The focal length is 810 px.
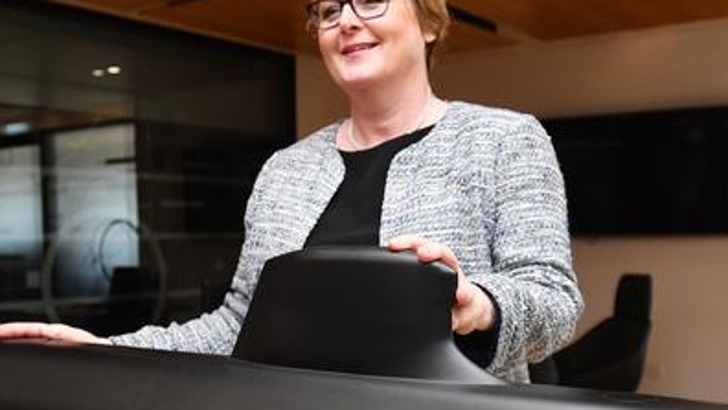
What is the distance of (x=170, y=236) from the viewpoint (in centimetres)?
486

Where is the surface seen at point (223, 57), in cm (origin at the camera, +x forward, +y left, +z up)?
(522, 86, 91)

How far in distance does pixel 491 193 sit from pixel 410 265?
201 millimetres

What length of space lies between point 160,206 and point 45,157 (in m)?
0.74

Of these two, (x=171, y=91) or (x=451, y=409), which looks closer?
(x=451, y=409)

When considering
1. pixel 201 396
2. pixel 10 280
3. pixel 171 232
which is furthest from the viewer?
pixel 171 232

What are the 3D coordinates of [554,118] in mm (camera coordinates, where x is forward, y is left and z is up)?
(4811, -1148, 522)

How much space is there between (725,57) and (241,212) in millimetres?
3045

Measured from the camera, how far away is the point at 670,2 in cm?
380

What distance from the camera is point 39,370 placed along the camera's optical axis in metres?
1.05

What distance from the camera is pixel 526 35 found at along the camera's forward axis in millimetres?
4662

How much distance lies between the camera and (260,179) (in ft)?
3.65

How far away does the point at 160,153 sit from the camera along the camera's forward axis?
484cm

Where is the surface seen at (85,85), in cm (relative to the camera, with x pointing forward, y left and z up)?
(451, 146, 62)

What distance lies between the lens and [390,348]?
763 mm

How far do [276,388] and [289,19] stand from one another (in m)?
3.90

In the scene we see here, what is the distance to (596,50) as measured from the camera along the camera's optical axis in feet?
15.3

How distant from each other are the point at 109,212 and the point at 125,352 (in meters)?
3.73

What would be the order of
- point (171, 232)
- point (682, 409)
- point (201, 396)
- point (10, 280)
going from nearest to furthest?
point (682, 409)
point (201, 396)
point (10, 280)
point (171, 232)

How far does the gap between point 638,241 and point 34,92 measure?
130 inches

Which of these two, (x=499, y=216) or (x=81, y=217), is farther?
(x=81, y=217)

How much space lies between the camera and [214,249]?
510 centimetres

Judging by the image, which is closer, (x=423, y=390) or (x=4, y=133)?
(x=423, y=390)
